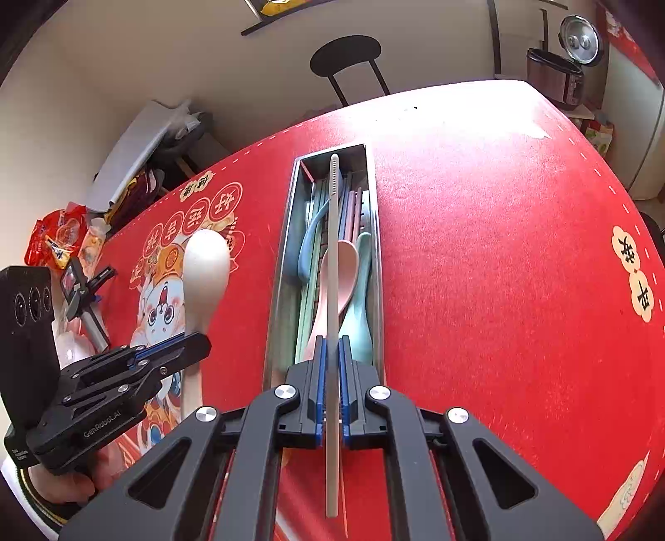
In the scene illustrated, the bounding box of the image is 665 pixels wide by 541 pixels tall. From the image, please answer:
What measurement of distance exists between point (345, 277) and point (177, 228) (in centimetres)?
37.5

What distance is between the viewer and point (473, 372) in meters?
0.17

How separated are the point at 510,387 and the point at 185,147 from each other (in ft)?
3.79

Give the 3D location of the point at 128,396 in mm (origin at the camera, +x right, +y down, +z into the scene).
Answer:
(-100, 60, 87)

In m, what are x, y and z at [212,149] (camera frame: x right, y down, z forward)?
(-0.577, -0.619, 1.041)

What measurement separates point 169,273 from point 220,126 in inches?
39.10

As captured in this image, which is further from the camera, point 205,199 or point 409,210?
point 205,199

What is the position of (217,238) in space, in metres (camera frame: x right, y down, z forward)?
(-0.081, -0.027, 0.169)

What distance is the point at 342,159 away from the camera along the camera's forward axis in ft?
0.94

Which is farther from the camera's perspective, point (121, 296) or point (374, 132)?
point (121, 296)

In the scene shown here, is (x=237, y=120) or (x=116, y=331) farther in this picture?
(x=237, y=120)

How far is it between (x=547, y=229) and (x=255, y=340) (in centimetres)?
33.0

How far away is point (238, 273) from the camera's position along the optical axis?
307mm

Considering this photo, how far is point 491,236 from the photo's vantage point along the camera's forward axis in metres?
0.21

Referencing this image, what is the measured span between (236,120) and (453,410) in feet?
4.28

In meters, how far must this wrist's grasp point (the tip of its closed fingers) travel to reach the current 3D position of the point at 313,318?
0.11

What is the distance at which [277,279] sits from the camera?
227 mm

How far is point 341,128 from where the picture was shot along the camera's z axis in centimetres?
35.7

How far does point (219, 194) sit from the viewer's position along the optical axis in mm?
405

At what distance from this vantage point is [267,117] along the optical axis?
1.01 m

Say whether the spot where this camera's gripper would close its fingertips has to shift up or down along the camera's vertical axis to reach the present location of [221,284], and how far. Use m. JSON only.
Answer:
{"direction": "up", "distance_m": 0.031}

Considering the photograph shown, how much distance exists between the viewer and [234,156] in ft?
1.47

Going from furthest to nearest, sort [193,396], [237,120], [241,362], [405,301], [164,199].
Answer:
1. [237,120]
2. [164,199]
3. [241,362]
4. [405,301]
5. [193,396]

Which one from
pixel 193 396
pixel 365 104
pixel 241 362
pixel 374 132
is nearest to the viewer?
pixel 193 396

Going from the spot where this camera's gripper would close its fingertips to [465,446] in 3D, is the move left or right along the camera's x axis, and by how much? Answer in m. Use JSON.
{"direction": "right", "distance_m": 0.036}

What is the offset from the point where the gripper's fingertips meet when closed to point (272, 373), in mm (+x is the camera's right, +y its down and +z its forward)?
(-48, 42, 66)

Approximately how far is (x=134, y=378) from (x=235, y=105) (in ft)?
4.00
